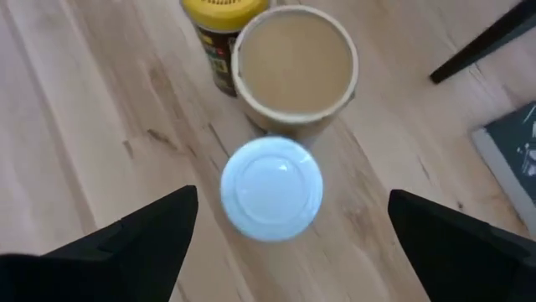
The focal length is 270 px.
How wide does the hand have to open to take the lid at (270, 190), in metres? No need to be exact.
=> I'd say 0.04 m.
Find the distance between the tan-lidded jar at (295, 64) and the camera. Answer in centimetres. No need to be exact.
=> Depth: 12 cm.
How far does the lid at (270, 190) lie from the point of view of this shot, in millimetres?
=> I'd estimate 116 mm.
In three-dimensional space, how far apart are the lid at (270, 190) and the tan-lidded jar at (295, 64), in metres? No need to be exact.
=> My estimate is 0.06 m.
